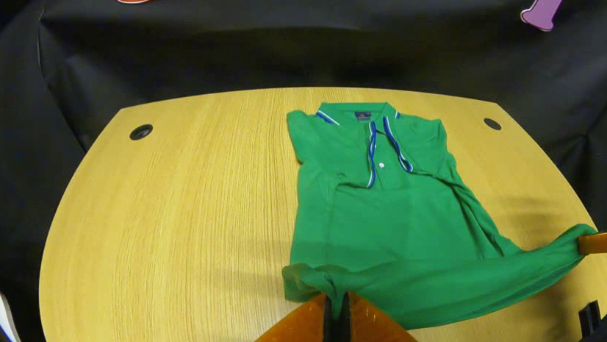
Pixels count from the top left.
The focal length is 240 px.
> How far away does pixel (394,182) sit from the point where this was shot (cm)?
approximately 33.8 centimetres
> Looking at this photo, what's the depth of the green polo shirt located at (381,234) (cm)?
approximately 27.6 centimetres
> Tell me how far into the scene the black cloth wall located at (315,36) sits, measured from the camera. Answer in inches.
approximately 17.4 inches
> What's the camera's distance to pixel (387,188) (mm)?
approximately 331 millimetres
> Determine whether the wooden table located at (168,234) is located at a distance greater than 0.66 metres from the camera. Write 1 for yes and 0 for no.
0
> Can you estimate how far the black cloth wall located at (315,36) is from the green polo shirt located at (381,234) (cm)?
approximately 47.1 centimetres
